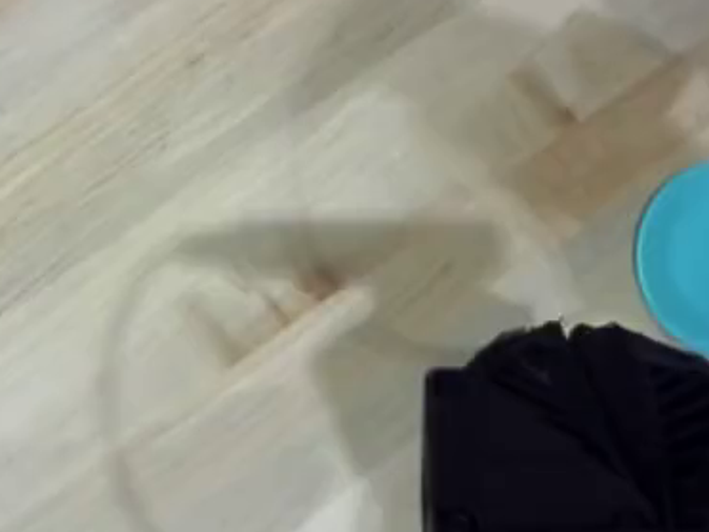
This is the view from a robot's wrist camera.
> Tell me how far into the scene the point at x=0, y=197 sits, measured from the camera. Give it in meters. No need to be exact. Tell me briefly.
The point at x=0, y=197 sits about 0.38 m away.
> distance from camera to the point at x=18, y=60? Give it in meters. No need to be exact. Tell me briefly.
It's about 0.38 m away.
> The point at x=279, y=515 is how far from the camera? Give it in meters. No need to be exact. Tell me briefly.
Roughly 0.37 m from the viewpoint.
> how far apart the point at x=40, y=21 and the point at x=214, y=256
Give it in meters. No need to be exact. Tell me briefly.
~0.15 m
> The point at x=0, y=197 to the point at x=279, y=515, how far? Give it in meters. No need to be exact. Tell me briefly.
~0.22 m
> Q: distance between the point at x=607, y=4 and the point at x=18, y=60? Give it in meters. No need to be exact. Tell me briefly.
Roughly 0.32 m in a straight line.
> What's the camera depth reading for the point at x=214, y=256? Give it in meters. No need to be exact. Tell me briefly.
About 0.38 m from the camera.
